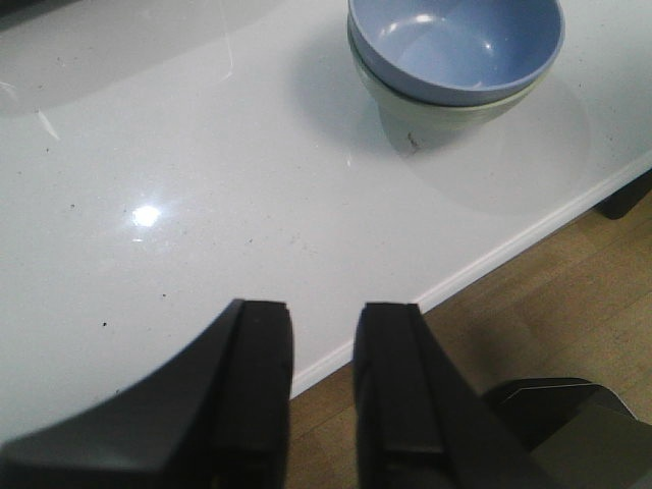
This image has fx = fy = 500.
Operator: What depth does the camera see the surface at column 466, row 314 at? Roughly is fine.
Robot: 111 centimeters
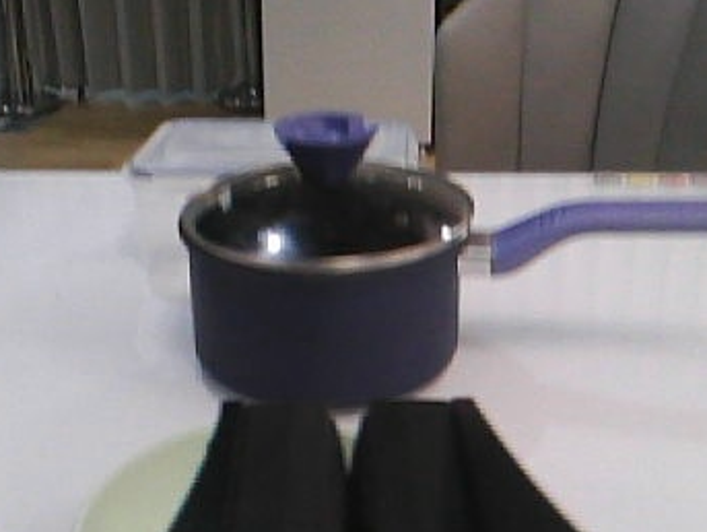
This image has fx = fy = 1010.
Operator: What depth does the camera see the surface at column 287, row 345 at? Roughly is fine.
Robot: 56 centimeters
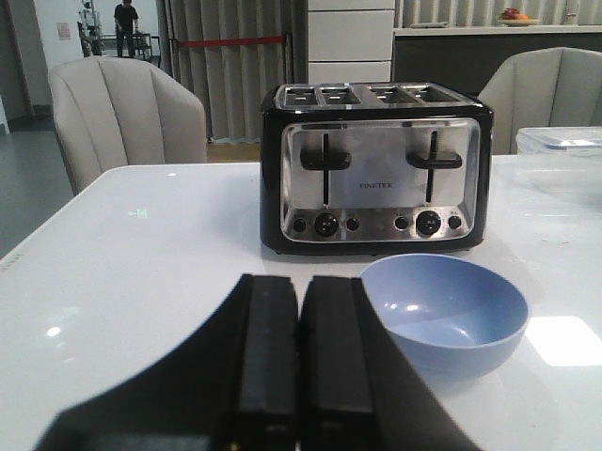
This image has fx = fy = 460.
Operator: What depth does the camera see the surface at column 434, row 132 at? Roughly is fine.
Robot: 49 centimeters
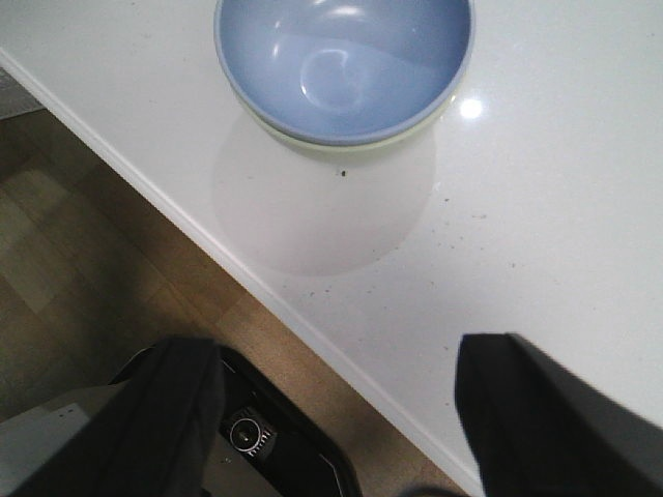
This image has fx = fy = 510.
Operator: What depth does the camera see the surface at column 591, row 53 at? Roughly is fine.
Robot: 34 centimeters
